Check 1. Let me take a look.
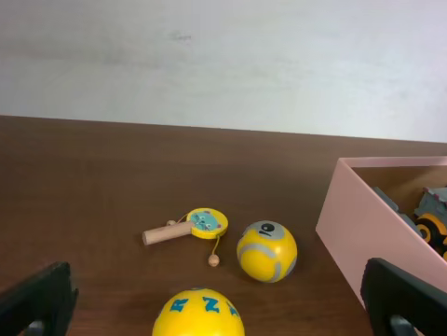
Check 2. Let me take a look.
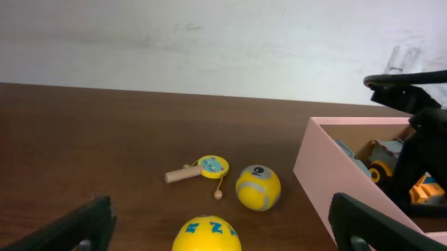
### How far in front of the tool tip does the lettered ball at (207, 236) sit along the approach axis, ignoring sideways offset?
About 6.3 centimeters.

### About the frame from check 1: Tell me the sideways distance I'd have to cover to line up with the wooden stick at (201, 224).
Left by 2.3 centimeters.

